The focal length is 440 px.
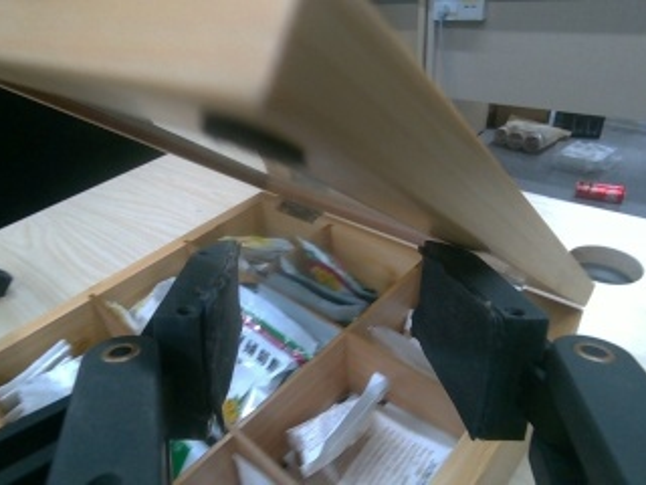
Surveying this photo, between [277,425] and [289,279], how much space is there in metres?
0.077

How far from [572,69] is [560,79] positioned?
0.042m

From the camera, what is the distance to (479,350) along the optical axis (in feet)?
0.255

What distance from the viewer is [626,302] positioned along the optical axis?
318 millimetres

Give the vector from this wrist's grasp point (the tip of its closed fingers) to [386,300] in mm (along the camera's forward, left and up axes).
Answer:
(120, -33, -24)

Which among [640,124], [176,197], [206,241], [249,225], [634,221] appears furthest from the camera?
[640,124]

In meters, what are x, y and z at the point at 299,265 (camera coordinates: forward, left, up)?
(0.272, 0.015, -0.014)

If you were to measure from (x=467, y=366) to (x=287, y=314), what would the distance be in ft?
0.512

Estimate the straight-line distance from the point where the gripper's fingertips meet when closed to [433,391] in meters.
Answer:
0.107

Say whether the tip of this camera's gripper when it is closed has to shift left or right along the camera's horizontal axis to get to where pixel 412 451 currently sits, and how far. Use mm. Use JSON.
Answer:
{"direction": "right", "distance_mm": 38}

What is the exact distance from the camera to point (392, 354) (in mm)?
204

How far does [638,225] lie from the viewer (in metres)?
0.393

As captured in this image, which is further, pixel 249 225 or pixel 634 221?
pixel 634 221

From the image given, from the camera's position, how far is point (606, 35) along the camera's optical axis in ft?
4.216

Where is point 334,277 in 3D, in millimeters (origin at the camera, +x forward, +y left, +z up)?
(259, -6, -21)

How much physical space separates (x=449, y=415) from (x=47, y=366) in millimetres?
198

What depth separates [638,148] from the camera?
1.839m

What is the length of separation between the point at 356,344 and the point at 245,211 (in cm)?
15.2

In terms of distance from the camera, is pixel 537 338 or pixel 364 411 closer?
pixel 537 338

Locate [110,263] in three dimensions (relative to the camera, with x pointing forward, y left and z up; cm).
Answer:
(41.2, 20.7, -2.1)

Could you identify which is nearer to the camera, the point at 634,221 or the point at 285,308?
the point at 285,308

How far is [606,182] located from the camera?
64.94 inches

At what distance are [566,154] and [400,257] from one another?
1814mm

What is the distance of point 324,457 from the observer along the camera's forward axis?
17.1cm

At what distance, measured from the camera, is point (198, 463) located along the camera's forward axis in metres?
0.162

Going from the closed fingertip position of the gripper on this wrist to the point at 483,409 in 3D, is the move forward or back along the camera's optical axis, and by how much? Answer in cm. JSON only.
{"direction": "back", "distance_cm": 3.4}

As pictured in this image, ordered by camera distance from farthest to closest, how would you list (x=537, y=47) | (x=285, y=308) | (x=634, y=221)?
(x=537, y=47) → (x=634, y=221) → (x=285, y=308)
